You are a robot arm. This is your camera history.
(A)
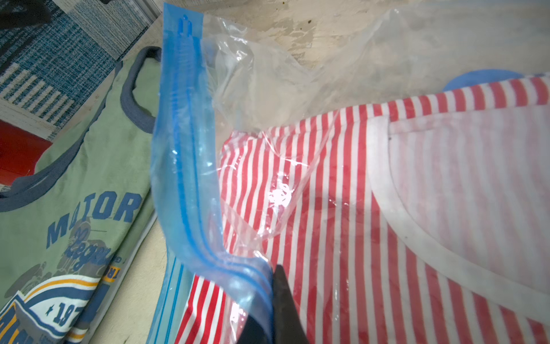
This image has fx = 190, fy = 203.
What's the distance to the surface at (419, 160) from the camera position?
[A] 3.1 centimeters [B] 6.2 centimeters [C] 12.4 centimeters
C

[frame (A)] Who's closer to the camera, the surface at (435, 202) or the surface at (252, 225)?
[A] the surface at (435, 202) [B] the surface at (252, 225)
A

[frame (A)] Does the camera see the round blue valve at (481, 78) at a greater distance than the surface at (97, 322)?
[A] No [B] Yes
A

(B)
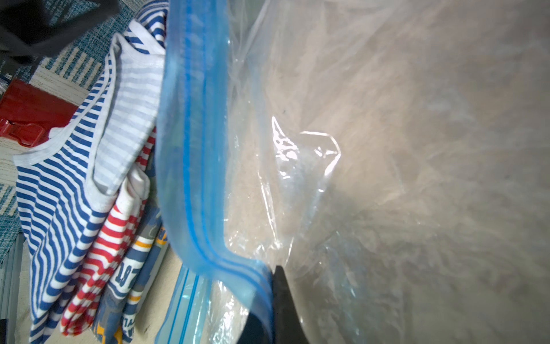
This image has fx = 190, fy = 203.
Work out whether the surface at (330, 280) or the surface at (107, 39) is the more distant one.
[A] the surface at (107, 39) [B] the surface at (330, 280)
A

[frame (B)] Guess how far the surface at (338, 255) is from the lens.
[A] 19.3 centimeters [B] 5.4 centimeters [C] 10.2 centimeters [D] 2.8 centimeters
C

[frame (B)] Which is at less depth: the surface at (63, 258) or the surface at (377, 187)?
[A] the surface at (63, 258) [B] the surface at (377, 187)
B

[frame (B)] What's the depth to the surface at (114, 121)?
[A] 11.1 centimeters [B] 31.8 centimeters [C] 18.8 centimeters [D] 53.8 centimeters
C

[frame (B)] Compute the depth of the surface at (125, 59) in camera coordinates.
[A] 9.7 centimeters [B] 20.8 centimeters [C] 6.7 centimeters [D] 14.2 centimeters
B

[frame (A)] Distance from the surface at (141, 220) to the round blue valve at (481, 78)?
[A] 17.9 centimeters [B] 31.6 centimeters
B

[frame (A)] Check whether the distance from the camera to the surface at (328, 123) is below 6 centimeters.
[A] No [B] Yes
A

